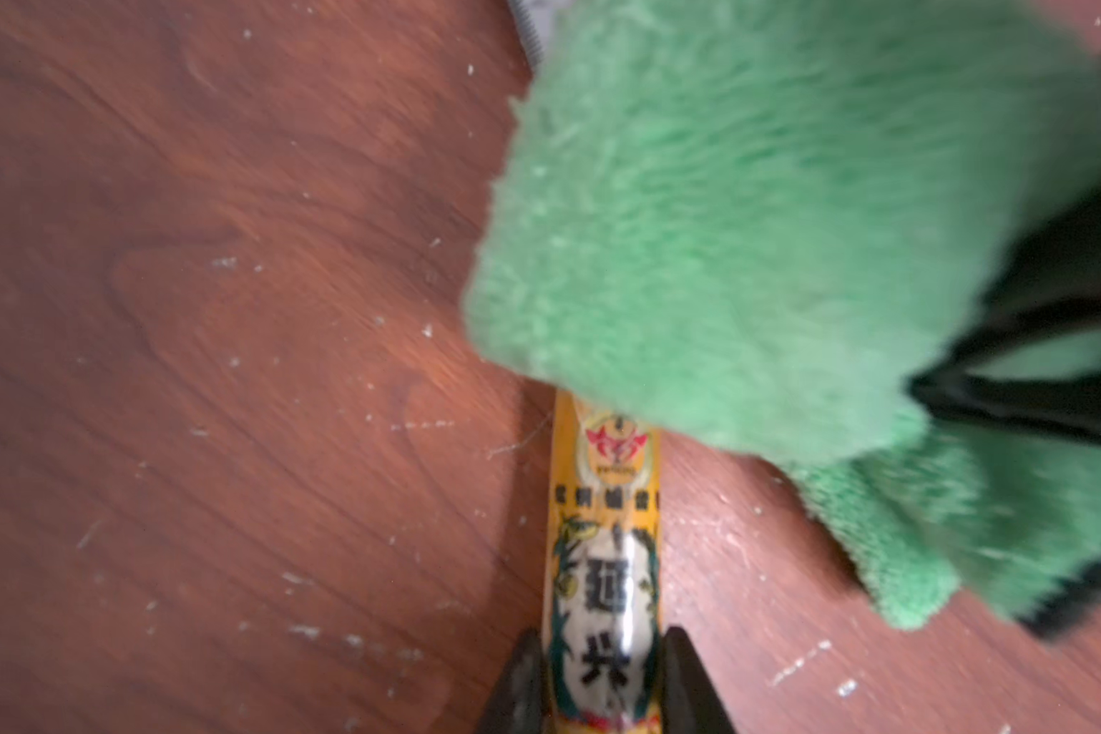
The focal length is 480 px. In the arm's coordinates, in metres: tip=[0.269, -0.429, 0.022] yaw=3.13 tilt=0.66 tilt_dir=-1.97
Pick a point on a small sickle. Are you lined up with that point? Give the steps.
Small sickle: pixel (601, 560)
Going straight down, the gripper lands at: (605, 643)
Offset right in the picture ≈ -0.005 m
Offset up in the picture ≈ 0.019 m
Picture right, in the arm's axes = (cos(yaw), sin(yaw)) = (cos(3.13), sin(3.13)) = (-1.000, 0.012)
Picture up, in the arm's axes = (-sin(yaw), cos(yaw)) = (-0.012, -1.000)
Move = offset right × picture right + offset up × picture up = -0.005 × (-1.000, 0.012) + 0.019 × (-0.012, -1.000) = (0.005, -0.019) m
New position = tip + move = (0.269, -0.429) + (0.005, -0.019) = (0.274, -0.448) m
Length of the move = √(0.005² + (-0.019)²) = 0.01965 m
Lined up (within 0.02 m)? 0.01965 < 0.02, so yes
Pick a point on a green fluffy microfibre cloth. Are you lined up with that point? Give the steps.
Green fluffy microfibre cloth: pixel (731, 210)
Going straight down, the gripper lands at: (605, 643)
Offset right in the picture ≈ 0.004 m
Offset up in the picture ≈ 0.065 m
Picture right, in the arm's axes = (cos(yaw), sin(yaw)) = (cos(3.13), sin(3.13)) = (-1.000, 0.012)
Picture up, in the arm's axes = (-sin(yaw), cos(yaw)) = (-0.012, -1.000)
Move = offset right × picture right + offset up × picture up = 0.004 × (-1.000, 0.012) + 0.065 × (-0.012, -1.000) = (-0.005, -0.065) m
New position = tip + move = (0.269, -0.429) + (-0.005, -0.065) = (0.264, -0.494) m
Length of the move = √((-0.005)² + (-0.065)²) = 0.065 m
Lined up (within 0.02 m)? 0.065 ≥ 0.02, so no
